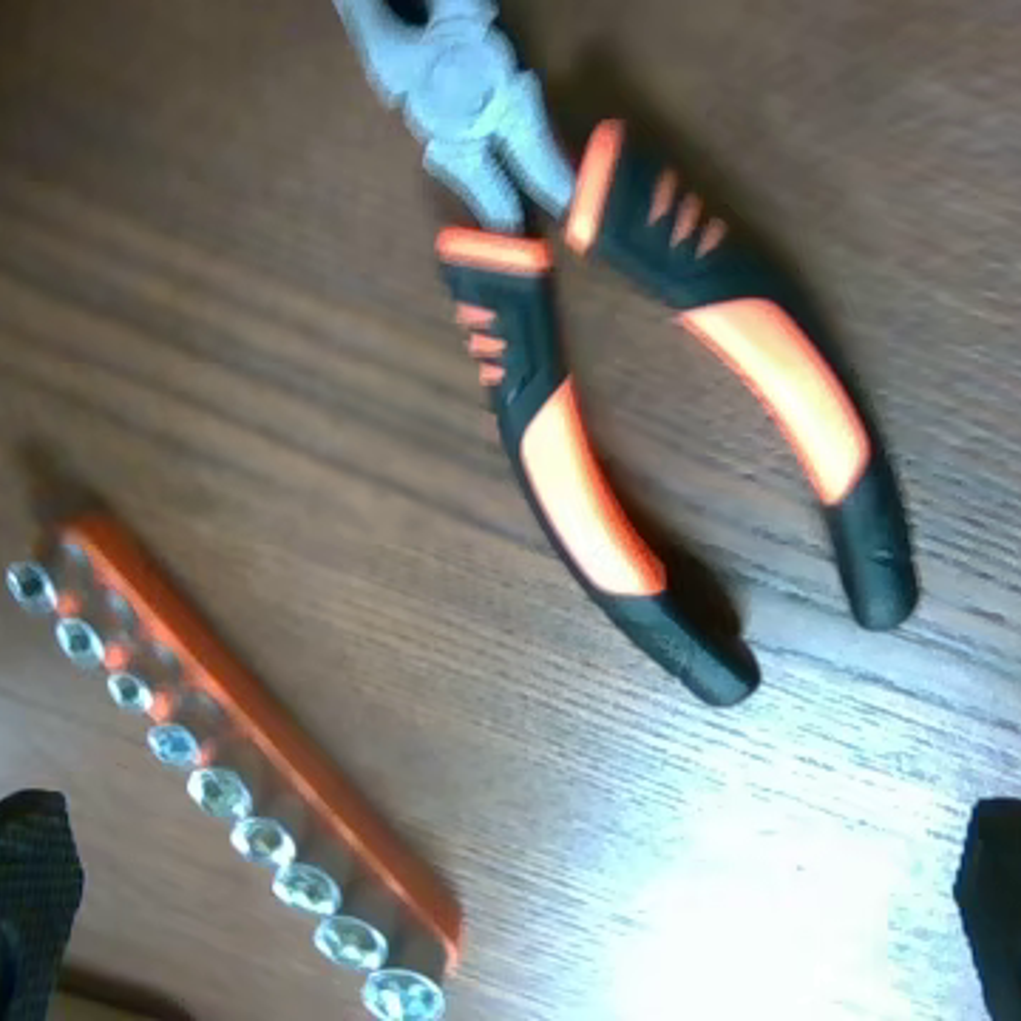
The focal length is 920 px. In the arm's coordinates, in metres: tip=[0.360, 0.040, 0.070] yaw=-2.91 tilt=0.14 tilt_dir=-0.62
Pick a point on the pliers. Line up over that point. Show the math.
Pliers: at (591, 494)
Where the gripper would land: (557, 561)
Gap right in the picture ≈ 0.006 m
Gap up in the picture ≈ 0.018 m
Picture right, in the arm's axes = (cos(yaw), sin(yaw)) = (cos(-2.91), sin(-2.91)) = (-0.973, -0.230)
Picture up, in the arm's axes = (-sin(yaw), cos(yaw)) = (0.230, -0.973)
Move = gap right * picture right + gap up * picture up = 0.006 * (-0.973, -0.230) + 0.018 * (0.230, -0.973) = (-0.002, -0.019) m
New position = tip + move = (0.360, 0.040) + (-0.002, -0.019) = (0.358, 0.021) m
Length of the move = sqrt((-0.002)^2 + (-0.019)^2) = 0.019 m
Lined up to begin with (within 0.02 m)? 0.019 < 0.02, so yes
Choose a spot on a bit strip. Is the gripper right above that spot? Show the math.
Bit strip: at (228, 795)
Where the gripper would land: (557, 561)
Gap right in the picture ≈ -0.060 m
Gap up in the picture ≈ -0.044 m
Picture right, in the arm's axes = (cos(yaw), sin(yaw)) = (cos(-2.91), sin(-2.91)) = (-0.973, -0.230)
Picture up, in the arm's axes = (-sin(yaw), cos(yaw)) = (0.230, -0.973)
Move = gap right * picture right + gap up * picture up = -0.060 * (-0.973, -0.230) + (-0.044) * (0.230, -0.973) = (0.048, 0.057) m
New position = tip + move = (0.360, 0.040) + (0.048, 0.057) = (0.408, 0.097) m
Length of the move = sqrt(0.048^2 + 0.057^2) = 0.075 m
Lined up (within 0.02 m)? 0.075 >= 0.02, so no
